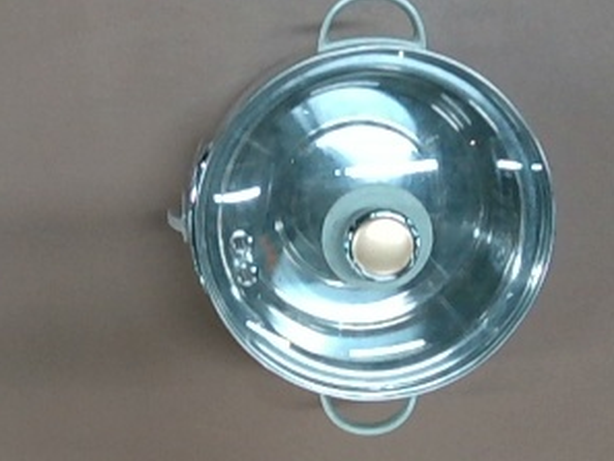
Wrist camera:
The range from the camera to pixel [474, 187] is 0.596 m.
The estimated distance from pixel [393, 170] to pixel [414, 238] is 0.139 m.
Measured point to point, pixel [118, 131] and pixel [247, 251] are 0.170 m apart.
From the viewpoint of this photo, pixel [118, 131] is 0.648 m away.
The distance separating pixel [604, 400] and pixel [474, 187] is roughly 0.246 m.
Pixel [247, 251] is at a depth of 0.562 m.
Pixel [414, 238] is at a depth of 0.495 m.
